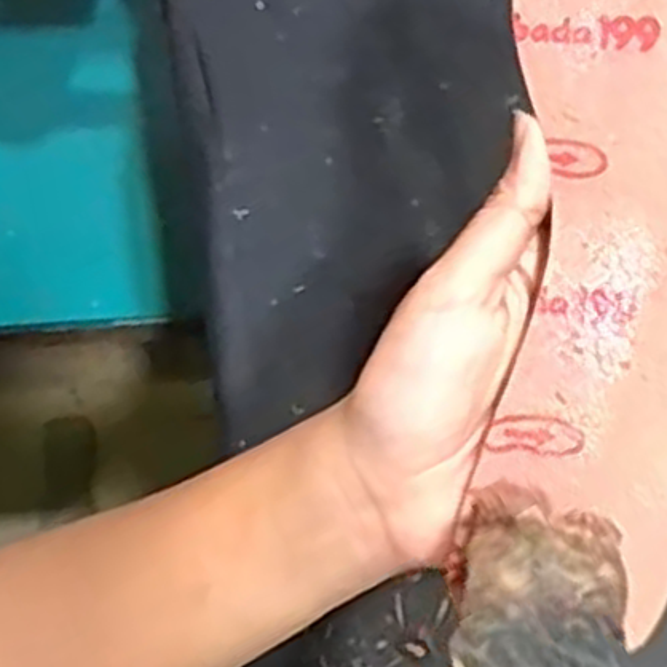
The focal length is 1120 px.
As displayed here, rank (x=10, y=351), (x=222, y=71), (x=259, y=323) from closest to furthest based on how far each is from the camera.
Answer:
(x=259, y=323) < (x=222, y=71) < (x=10, y=351)

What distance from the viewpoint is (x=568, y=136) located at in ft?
0.97

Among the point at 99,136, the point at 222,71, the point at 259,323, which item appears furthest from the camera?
the point at 99,136

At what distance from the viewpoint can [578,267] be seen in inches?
11.55

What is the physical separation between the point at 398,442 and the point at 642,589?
0.07 metres

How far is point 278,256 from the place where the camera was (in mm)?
559

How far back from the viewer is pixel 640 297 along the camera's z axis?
290mm

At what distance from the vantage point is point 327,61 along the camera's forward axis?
61.5 cm

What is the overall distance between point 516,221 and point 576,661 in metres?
0.11

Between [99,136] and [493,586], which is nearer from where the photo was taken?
[493,586]

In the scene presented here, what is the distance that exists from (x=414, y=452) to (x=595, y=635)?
0.221 ft

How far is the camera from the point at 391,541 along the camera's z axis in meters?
0.31

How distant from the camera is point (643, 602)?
0.966 feet

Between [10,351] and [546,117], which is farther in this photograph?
[10,351]

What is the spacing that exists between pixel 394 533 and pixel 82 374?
106.4 centimetres

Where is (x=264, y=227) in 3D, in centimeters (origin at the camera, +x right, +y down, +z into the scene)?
(-3.5, -5.4, 56.8)

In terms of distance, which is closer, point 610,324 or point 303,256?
point 610,324

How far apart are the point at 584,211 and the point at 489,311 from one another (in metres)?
0.04

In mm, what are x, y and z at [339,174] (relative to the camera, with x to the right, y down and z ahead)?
(3, -83, 581)

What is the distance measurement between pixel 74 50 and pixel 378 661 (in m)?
0.70

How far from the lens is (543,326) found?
294 mm

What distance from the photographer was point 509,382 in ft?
0.97

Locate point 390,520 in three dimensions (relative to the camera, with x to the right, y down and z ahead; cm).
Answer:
(1.5, 5.0, 30.4)
